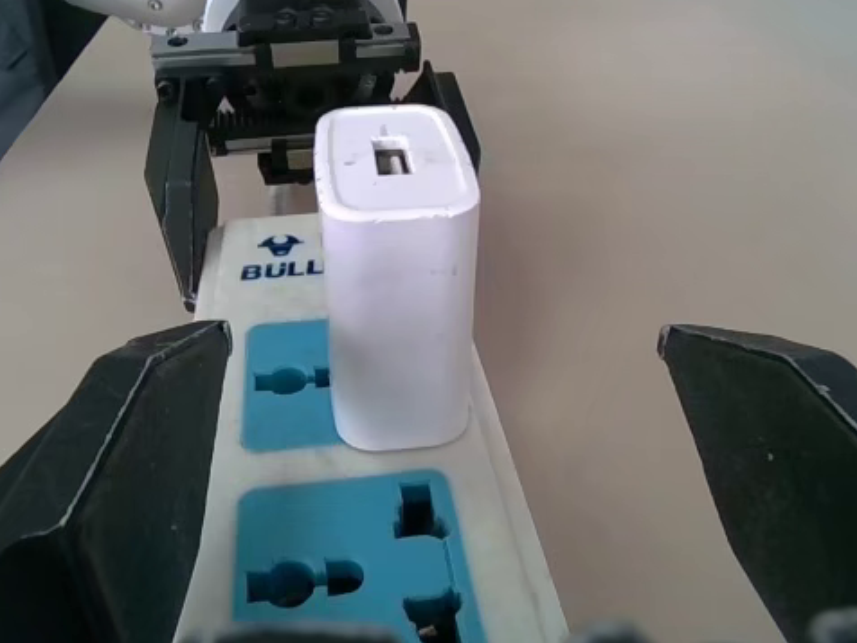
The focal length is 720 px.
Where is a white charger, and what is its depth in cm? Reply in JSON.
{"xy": [398, 199], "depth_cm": 10.5}
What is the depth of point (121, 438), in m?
0.06
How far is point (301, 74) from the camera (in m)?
0.20
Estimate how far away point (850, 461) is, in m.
0.07
